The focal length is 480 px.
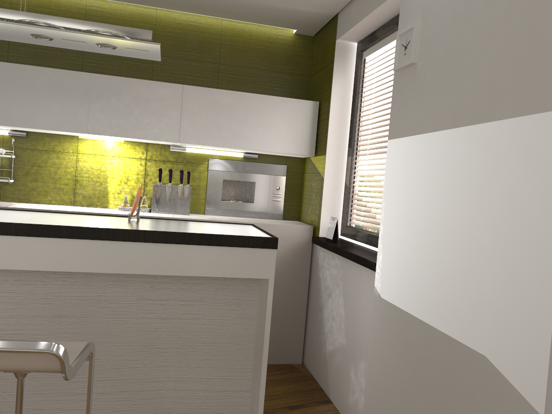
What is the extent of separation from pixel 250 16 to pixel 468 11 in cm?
229

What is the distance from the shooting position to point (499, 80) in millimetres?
1571

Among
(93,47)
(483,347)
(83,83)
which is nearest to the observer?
(483,347)

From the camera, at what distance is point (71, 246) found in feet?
6.68

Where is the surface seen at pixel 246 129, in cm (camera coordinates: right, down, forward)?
(-22, -59, 366)

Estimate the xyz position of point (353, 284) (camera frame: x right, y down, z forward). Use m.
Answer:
(0.47, 0.47, 2.91)

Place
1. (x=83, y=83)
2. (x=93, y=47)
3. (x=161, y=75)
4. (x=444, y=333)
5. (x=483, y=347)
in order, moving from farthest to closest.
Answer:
(x=161, y=75), (x=83, y=83), (x=93, y=47), (x=444, y=333), (x=483, y=347)

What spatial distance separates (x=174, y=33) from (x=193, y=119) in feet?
2.62

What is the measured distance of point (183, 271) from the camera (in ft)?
7.05

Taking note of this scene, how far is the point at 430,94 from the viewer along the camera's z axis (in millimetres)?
1980

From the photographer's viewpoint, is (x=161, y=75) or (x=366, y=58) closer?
(x=366, y=58)

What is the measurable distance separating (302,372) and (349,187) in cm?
142

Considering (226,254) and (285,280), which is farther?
(285,280)

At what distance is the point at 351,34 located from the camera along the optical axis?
336 centimetres

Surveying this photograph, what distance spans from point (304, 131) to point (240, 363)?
196 centimetres

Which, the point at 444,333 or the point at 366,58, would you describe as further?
the point at 366,58

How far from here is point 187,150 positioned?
3.86m

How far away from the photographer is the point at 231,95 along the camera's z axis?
3.62 m

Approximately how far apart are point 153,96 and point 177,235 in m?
1.71

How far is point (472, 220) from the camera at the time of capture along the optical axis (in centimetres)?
166

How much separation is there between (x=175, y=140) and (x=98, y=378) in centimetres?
182

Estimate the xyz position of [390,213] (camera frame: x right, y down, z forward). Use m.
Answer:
(0.54, 0.03, 2.26)

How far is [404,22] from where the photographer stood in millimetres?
2255
